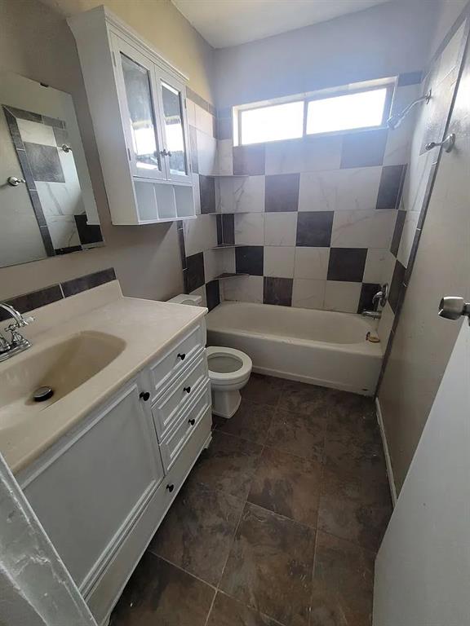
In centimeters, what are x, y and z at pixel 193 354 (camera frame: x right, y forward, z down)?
(-20, 121, 20)

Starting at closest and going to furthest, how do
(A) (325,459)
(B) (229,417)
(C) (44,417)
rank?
(C) (44,417) → (A) (325,459) → (B) (229,417)

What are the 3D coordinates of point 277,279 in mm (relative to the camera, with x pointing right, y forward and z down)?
(417, 2492, -321)

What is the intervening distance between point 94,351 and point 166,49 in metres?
1.81

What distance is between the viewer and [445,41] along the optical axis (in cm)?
131

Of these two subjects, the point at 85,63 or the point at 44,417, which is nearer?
the point at 44,417

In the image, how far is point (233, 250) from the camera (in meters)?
2.54

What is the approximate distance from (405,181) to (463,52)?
82cm

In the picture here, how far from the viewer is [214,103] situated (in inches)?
83.7

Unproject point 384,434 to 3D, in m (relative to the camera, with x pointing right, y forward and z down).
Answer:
(0.89, 1.52, 0.72)

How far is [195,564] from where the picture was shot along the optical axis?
104 cm

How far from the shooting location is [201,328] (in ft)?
4.15

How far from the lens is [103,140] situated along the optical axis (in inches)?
45.3

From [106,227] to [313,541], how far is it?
5.64 feet

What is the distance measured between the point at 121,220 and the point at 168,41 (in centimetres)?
123

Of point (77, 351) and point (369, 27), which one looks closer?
point (77, 351)

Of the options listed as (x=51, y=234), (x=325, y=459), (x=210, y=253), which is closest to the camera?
(x=51, y=234)

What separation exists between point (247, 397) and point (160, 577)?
108cm

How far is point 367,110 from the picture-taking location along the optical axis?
1.90 m

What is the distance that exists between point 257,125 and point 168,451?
2535 mm

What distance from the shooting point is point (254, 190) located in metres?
2.29

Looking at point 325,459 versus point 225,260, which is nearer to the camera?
point 325,459

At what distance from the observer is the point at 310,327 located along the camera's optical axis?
2475 mm
